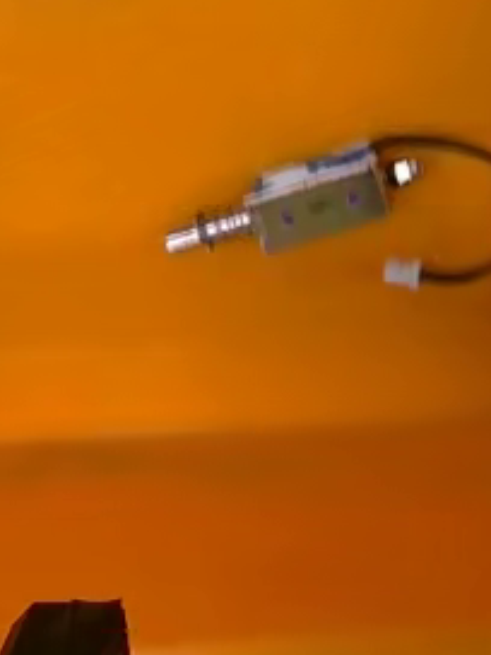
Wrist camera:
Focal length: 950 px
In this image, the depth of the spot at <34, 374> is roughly 0.242m.
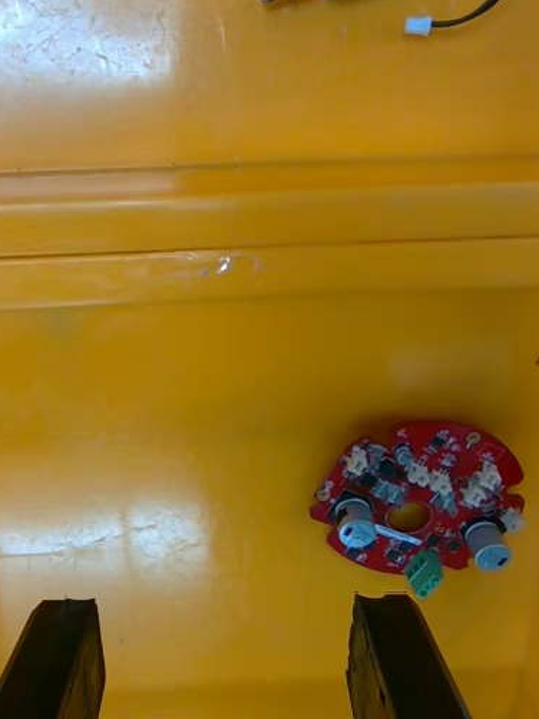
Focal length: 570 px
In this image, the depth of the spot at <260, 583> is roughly 0.279m.
